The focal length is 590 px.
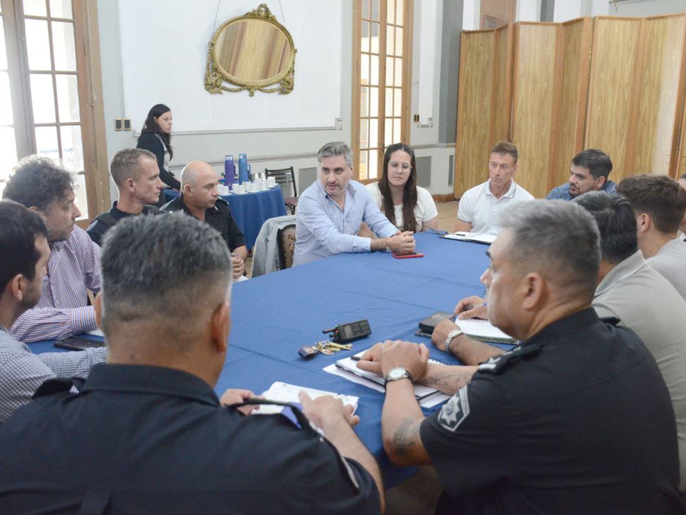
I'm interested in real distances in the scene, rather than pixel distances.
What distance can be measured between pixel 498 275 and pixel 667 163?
7.01 metres

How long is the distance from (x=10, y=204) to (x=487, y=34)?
8144mm

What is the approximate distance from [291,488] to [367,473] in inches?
7.6

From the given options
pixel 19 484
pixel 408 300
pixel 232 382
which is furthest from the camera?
pixel 408 300

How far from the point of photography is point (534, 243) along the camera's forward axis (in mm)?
1206

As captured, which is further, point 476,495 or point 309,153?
point 309,153

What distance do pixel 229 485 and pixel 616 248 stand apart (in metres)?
1.27

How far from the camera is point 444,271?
2.88 metres

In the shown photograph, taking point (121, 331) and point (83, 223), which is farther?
point (83, 223)

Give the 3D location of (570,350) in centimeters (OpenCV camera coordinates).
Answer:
(44, 18, 114)

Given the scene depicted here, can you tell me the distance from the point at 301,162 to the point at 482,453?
20.5 ft

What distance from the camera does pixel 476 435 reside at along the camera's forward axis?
111 cm

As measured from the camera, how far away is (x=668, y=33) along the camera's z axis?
694cm

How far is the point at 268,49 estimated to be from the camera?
6.50m

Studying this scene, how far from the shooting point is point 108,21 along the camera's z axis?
521cm

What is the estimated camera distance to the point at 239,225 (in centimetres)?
504

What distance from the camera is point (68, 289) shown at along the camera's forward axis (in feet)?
7.65

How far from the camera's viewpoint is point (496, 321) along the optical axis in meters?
1.30

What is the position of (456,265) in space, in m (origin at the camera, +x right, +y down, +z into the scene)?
(0.57, 0.04, 2.98)

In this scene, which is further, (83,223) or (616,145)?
(616,145)

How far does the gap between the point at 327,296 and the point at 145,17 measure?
424 centimetres

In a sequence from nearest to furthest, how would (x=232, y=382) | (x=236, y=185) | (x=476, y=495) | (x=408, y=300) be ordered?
1. (x=476, y=495)
2. (x=232, y=382)
3. (x=408, y=300)
4. (x=236, y=185)

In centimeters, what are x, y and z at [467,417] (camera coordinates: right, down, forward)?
(24, 30, 112)
